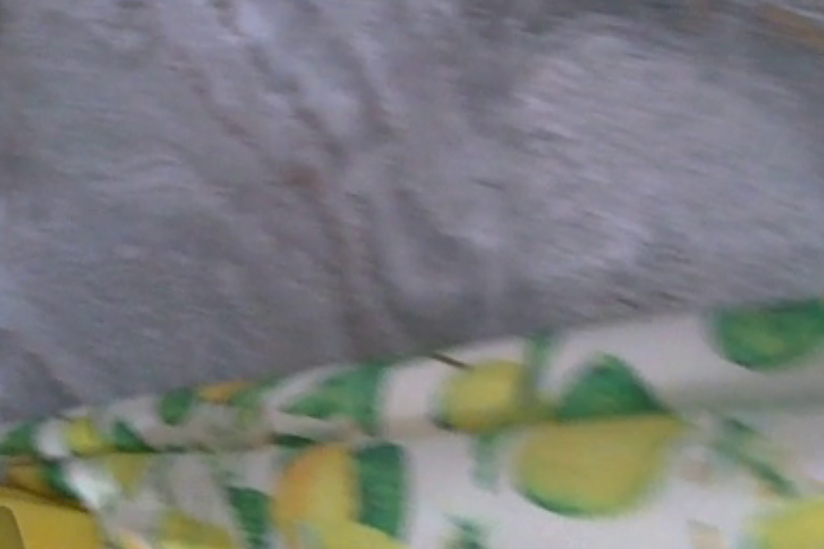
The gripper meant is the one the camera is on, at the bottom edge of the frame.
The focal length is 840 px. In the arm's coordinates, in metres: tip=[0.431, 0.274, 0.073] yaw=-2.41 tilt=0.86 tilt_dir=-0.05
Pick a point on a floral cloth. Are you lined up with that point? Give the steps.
Floral cloth: pixel (551, 532)
Spot straight below the gripper: (556, 500)
Gap right in the picture ≈ -0.001 m
Gap up in the picture ≈ -0.004 m
Picture right, in the arm's axes = (cos(yaw), sin(yaw)) = (cos(-2.41), sin(-2.41)) = (-0.744, -0.668)
Picture up, in the arm's axes = (-sin(yaw), cos(yaw)) = (0.668, -0.744)
Move = gap right × picture right + gap up × picture up = -0.001 × (-0.744, -0.668) + (-0.004) × (0.668, -0.744) = (-0.002, 0.004) m
Goal = tip + move = (0.431, 0.274) + (-0.002, 0.004) = (0.429, 0.278) m
Length of the move = √((-0.002)² + 0.004²) = 0.004 m
Lined up (within 0.02 m)? 0.004 < 0.02, so yes
